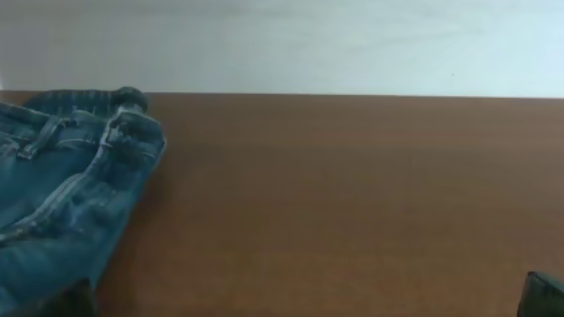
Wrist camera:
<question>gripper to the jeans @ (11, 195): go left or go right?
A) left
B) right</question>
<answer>A</answer>
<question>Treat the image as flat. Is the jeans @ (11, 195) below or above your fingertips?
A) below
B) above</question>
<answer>B</answer>
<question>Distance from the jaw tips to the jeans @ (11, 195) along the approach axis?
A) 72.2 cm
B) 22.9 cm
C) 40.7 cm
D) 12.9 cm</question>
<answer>B</answer>
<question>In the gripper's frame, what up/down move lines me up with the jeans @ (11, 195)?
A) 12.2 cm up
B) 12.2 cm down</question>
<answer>B</answer>
